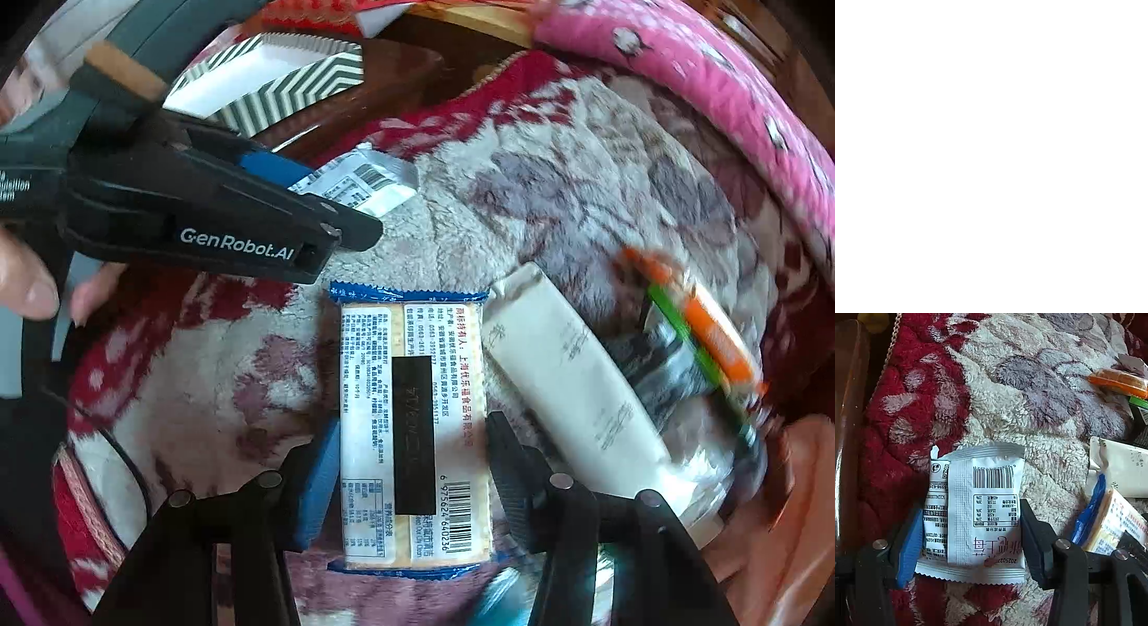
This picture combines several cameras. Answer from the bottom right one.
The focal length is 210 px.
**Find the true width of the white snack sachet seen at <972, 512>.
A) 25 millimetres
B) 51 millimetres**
B

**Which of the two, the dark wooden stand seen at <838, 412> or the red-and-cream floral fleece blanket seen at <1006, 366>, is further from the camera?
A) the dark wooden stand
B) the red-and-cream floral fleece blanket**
B

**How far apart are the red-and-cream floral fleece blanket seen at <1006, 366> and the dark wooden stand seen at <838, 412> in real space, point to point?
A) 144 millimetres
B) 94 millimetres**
A

